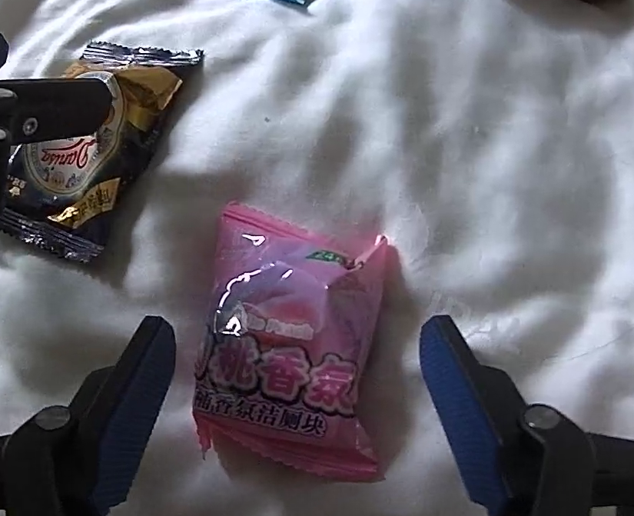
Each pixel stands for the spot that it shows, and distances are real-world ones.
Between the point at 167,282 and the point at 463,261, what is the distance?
0.290 feet

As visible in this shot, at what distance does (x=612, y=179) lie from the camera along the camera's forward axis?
0.431ft

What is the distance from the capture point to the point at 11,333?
0.446 feet

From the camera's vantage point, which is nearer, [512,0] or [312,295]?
[312,295]

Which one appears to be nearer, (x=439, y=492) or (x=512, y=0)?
(x=439, y=492)

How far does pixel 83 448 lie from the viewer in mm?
70

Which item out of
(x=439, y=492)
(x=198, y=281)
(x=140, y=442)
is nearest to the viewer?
(x=140, y=442)

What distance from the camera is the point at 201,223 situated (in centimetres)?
14.6

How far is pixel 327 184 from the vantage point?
0.144 m

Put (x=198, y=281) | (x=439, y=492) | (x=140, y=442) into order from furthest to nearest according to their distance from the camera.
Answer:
1. (x=198, y=281)
2. (x=439, y=492)
3. (x=140, y=442)

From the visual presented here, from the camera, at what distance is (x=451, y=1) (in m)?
0.152

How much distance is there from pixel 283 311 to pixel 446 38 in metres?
0.108

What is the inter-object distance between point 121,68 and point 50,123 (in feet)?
0.171

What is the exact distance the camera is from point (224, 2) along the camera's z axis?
0.170 meters

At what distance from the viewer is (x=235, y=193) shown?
0.482 feet

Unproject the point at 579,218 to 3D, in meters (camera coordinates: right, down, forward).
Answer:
(0.081, -0.010, 0.130)

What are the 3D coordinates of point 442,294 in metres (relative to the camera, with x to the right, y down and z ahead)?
(0.035, 0.011, 0.131)

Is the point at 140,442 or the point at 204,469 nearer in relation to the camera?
the point at 140,442

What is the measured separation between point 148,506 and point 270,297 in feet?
0.238

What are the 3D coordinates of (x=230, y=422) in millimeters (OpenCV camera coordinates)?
(-22, 43, 118)

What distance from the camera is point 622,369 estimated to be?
11.5cm

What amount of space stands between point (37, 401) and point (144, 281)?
0.178 ft

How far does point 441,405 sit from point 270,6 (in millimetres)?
152
